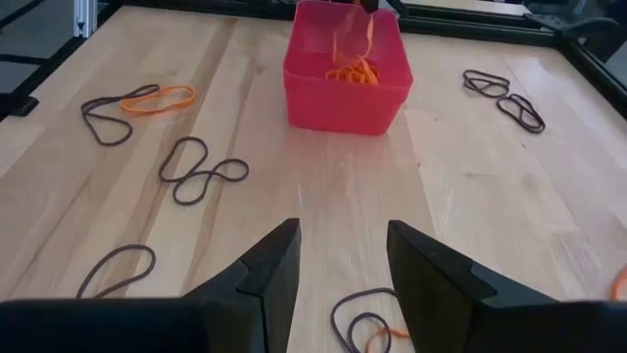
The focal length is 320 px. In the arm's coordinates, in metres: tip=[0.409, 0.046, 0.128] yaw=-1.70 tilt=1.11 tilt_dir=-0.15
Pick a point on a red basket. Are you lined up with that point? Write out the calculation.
Red basket: at (331, 106)
Spot straight below the gripper: (322, 347)
Error right in the picture ≈ 0.007 m
Error up in the picture ≈ 0.207 m
Picture right, in the arm's axes = (cos(yaw), sin(yaw)) = (cos(-1.70), sin(-1.70)) = (-0.129, -0.992)
Picture up, in the arm's axes = (-sin(yaw), cos(yaw)) = (0.992, -0.129)
Move = error right × picture right + error up × picture up = 0.007 × (-0.129, -0.992) + 0.207 × (0.992, -0.129) = (0.204, -0.034) m
Target = tip + move = (0.409, 0.046) + (0.204, -0.034) = (0.613, 0.012) m
Distance to move = √(0.204² + (-0.034)²) = 0.207 m
Lined up (within 0.02 m)? 0.207 ≥ 0.02, so no
